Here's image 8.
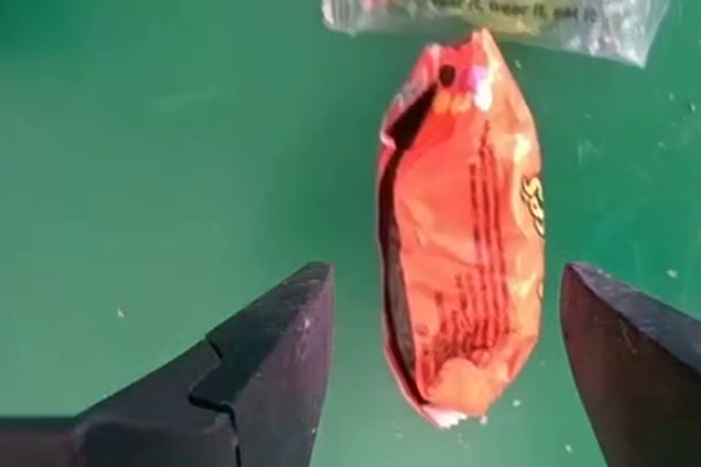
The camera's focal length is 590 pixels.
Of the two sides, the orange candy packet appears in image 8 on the right.
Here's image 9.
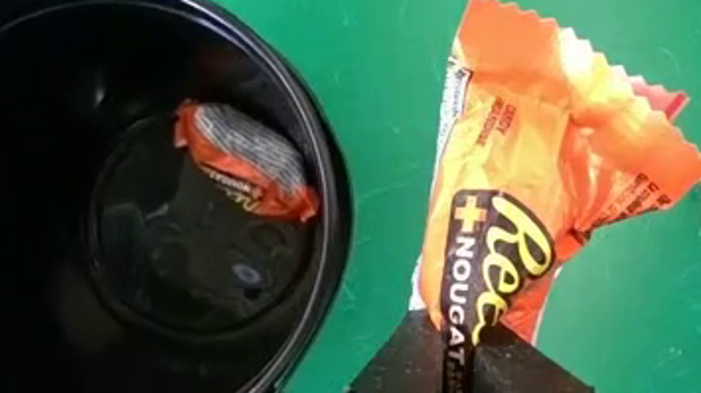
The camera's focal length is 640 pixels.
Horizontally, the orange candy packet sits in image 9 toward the left.
